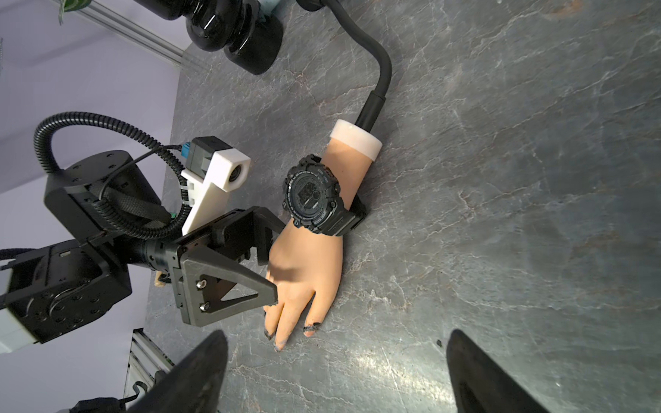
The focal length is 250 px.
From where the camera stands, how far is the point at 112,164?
0.207 metres

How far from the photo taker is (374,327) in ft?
0.764

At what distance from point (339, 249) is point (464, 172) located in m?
0.125

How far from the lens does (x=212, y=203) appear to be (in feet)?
0.712

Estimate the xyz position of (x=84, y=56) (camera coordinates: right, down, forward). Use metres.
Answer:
(-0.588, -0.334, 0.605)

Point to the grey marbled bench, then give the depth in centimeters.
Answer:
[536, 180], 17.1 centimeters

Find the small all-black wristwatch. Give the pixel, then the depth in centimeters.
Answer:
[312, 197], 20.6 centimeters

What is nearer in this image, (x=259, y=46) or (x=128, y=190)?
(x=128, y=190)

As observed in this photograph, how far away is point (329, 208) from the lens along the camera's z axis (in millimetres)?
201

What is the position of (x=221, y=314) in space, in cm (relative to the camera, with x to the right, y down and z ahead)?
(-9.0, 8.4, 21.0)

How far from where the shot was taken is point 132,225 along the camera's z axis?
21.0 cm

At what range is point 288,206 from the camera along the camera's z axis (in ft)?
0.712

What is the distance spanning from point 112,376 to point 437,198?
2.749 feet

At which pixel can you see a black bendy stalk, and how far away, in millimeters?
(384, 76), 238 millimeters

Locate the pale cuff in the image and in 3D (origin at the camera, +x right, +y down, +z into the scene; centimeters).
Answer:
(356,139), at (2.4, -5.5, 22.1)

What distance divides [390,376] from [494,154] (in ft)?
0.628

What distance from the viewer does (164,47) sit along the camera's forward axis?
700 millimetres

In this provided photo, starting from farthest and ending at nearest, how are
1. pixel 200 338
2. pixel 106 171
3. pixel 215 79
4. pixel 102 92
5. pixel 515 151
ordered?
1. pixel 102 92
2. pixel 215 79
3. pixel 200 338
4. pixel 106 171
5. pixel 515 151

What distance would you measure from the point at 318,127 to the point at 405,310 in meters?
0.215

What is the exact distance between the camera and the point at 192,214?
8.31 inches
